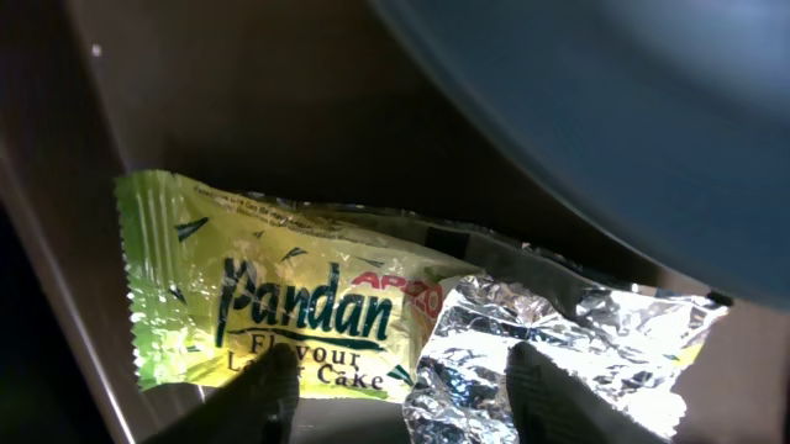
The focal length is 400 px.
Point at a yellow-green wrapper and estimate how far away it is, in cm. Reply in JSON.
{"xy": [256, 276], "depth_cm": 8.6}
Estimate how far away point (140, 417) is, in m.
0.106
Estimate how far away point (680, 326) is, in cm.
8.5
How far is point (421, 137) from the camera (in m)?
0.088
